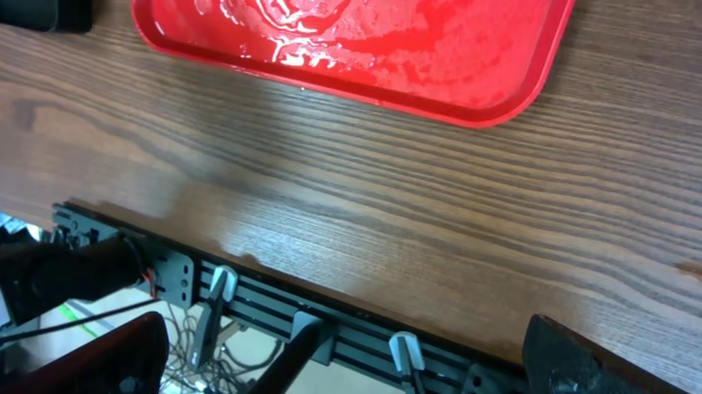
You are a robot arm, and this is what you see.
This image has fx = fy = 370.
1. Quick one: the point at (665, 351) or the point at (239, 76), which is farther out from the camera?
That would be the point at (239, 76).
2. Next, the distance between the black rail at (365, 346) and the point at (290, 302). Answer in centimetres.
It's about 8.9 centimeters.
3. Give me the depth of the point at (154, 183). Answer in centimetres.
I'd estimate 44.1 centimeters.
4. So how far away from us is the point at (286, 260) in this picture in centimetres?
It's 39.8 centimeters away.
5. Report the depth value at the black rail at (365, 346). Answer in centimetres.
Depth: 37.6 centimeters.
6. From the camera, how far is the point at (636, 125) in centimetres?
Its depth is about 27.2 centimeters.
